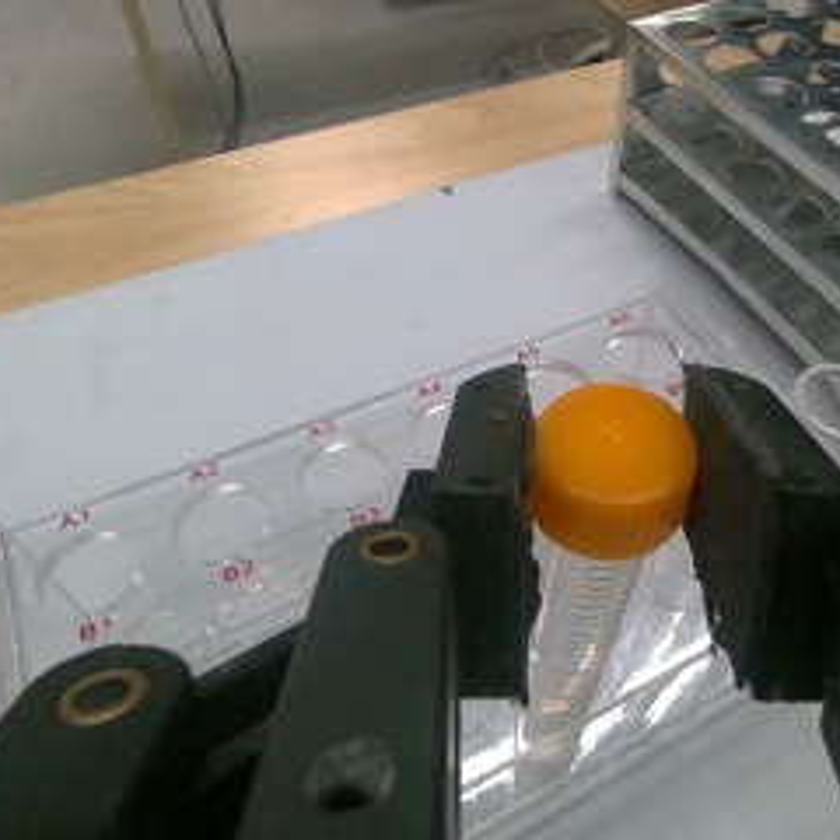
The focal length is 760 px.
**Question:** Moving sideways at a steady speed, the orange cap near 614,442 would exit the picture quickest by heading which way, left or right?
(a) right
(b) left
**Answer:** (a) right

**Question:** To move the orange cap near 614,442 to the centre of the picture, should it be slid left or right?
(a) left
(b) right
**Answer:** (a) left

